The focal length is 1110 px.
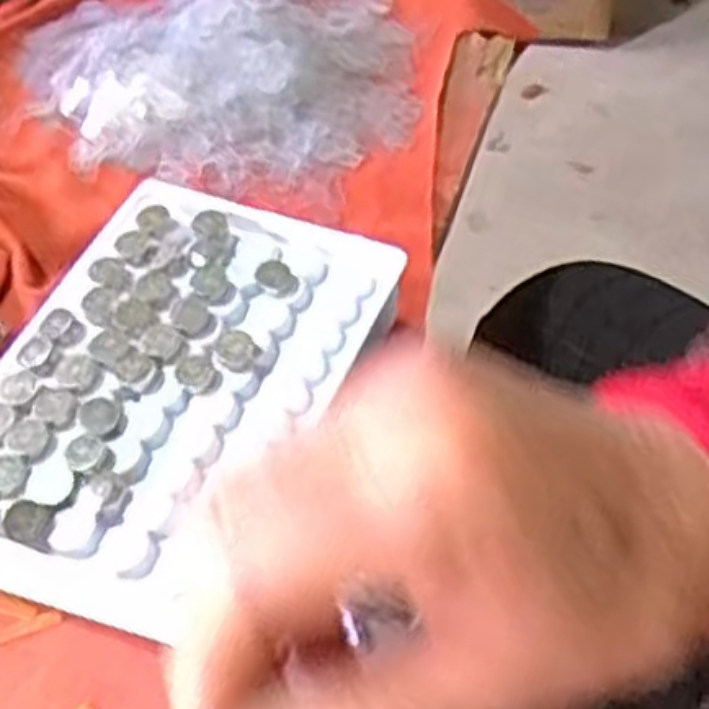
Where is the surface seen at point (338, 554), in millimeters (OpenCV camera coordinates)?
(-2, 35, 199)

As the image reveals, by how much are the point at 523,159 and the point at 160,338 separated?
37.62 inches

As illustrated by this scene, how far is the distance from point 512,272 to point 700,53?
44.2 centimetres

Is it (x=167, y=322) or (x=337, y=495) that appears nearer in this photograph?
(x=337, y=495)

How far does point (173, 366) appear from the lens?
322mm

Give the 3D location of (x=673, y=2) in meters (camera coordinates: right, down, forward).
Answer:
(0.403, -0.443, 1.355)

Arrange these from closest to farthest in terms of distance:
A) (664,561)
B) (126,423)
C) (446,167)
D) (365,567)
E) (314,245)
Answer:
(365,567) < (664,561) < (126,423) < (314,245) < (446,167)

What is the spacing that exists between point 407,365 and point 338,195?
19.6cm

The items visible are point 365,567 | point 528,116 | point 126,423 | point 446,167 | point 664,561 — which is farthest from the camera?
point 528,116

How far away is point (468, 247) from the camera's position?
113.0 centimetres

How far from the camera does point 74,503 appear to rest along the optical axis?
0.298 meters

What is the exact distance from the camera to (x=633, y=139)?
1.220 m

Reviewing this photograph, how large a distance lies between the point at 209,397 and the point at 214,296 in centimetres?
3.6

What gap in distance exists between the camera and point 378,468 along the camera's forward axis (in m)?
0.206

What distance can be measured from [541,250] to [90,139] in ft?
2.464

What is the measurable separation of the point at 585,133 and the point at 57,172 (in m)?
0.906

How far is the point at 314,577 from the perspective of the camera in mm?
199

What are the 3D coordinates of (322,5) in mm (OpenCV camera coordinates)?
(-14, -158, 495)

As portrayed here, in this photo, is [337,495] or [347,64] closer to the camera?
[337,495]

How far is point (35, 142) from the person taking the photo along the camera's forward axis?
45.0cm

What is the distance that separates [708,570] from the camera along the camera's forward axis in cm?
22.7

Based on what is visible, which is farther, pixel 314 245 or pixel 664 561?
pixel 314 245

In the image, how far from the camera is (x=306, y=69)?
45.4cm
